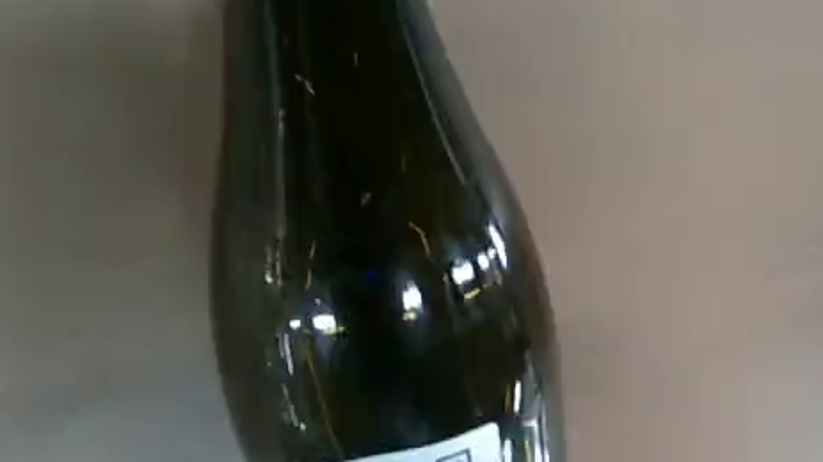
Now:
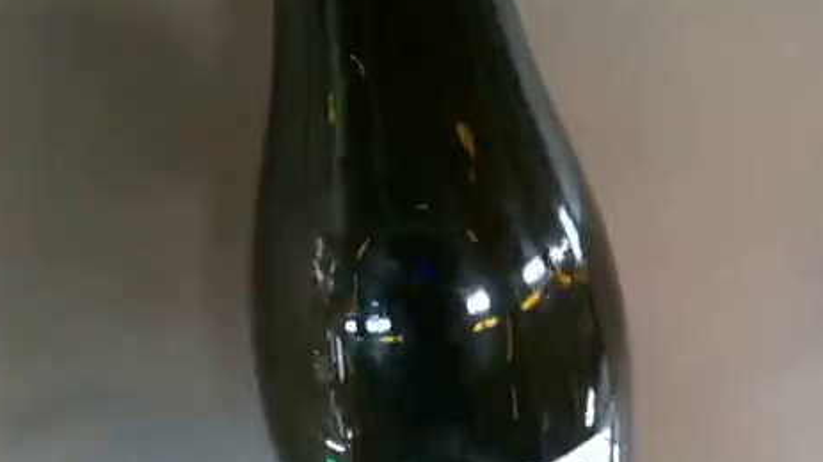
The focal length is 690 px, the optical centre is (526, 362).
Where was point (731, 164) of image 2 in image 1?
[692, 163]
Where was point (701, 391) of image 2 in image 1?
[673, 380]
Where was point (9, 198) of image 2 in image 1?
[27, 197]
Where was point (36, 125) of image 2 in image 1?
[51, 132]
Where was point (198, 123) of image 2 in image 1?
[195, 129]
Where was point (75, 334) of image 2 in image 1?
[85, 322]
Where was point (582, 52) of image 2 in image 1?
[546, 61]
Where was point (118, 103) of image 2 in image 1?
[123, 112]
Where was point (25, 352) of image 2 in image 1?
[40, 338]
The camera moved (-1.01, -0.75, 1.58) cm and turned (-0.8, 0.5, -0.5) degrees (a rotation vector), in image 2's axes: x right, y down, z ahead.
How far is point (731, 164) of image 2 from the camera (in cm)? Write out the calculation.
Match in image 1: (692, 163)
Lens distortion: small
Without the rotation = (692, 163) rotated by (0.8, -0.5, 0.5) degrees = (688, 154)
Disparity in x = 688 - 731 = -43 px
Pixels from centre = 688 - 526 = 162 px
Depth = (focal length · move right - pixels from centre · move ahead) / disparity = (690 · (-1.01) - 162 · 1.58) / (-43) = (-696.9 - 255.96) / (-43) = -952.86 / (-43) = 22.2 cm
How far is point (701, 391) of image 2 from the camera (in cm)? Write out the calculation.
Match in image 1: (673, 380)
Lens distortion: small
Without the rotation = (673, 380) rotated by (0.8, -0.5, 0.5) degrees = (667, 372)
Disparity in x = 667 - 701 = -34 px
Pixels from centre = 667 - 526 = 141 px
Depth = (focal length · move right - pixels from centre · move ahead) / disparity = (690 · (-1.01) - 141 · 1.58) / (-34) = (-696.9 - 222.78) / (-34) = -919.68 / (-34) = 27.0 cm
